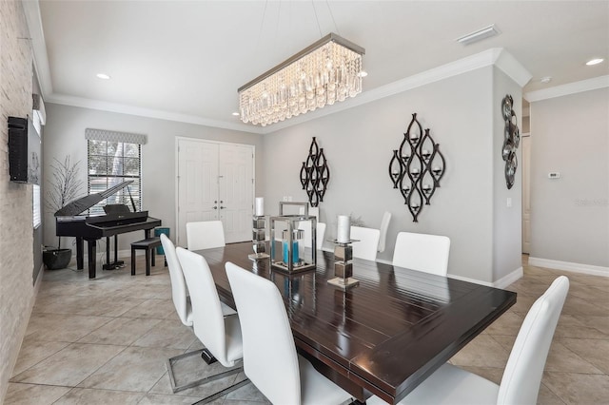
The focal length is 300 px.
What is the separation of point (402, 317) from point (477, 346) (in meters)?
1.57

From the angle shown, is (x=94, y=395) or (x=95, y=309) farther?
(x=95, y=309)

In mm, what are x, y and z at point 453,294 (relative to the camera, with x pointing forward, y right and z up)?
(1611, 811, -500)

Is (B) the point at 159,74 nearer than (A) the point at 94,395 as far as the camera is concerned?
No

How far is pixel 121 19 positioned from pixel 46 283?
343 cm

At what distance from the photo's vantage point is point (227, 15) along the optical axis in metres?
2.69

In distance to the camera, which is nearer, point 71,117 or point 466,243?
point 466,243

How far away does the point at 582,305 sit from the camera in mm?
3232

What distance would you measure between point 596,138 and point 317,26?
4.36 meters

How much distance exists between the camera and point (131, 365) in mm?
2143

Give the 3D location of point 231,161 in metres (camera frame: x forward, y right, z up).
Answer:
(6.77, -1.67, 0.95)

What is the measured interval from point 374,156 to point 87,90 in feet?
15.1

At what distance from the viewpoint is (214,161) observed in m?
6.52

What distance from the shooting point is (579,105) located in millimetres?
4352

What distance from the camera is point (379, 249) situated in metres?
4.06

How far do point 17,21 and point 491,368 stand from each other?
429cm

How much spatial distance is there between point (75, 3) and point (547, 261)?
6.83 meters

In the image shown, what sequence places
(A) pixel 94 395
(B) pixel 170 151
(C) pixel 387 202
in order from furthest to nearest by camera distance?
(B) pixel 170 151 > (C) pixel 387 202 > (A) pixel 94 395

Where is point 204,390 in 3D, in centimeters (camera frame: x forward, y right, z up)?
(189, -64, -120)

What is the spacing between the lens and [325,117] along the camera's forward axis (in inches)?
221

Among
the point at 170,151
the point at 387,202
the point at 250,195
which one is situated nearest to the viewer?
the point at 387,202

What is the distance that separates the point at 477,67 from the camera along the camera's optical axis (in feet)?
11.6

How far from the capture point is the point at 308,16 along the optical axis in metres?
2.69
